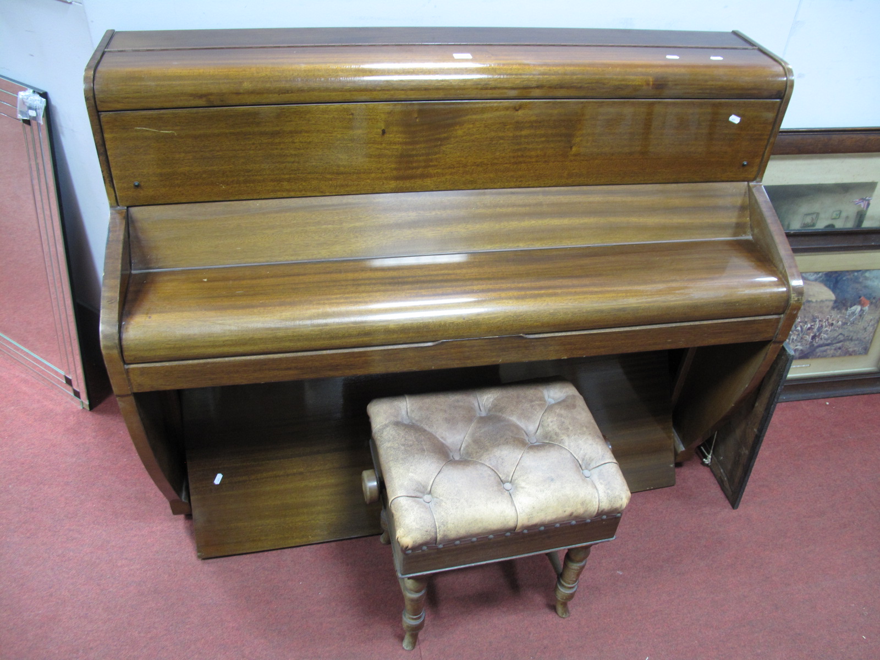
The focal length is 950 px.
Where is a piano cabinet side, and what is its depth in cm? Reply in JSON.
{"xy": [140, 407], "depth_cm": 183.3}
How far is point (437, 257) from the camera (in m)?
1.910
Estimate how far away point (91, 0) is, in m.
1.969
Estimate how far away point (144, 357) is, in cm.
172.5
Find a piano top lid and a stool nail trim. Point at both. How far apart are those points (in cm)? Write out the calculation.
Piano top lid: pixel (427, 64), depth ≈ 181.7 cm
Stool nail trim: pixel (505, 534), depth ≈ 177.2 cm
Offset across the image ≈ 90.5 cm
Depth offset = 181.7 - 177.2 = 4.5 cm
Straight-line distance = sqrt(offset across the image^2 + depth offset^2) = sqrt(90.5^2 + 4.5^2) = 90.6 cm
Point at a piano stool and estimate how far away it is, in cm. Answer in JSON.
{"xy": [491, 483], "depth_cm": 178.3}
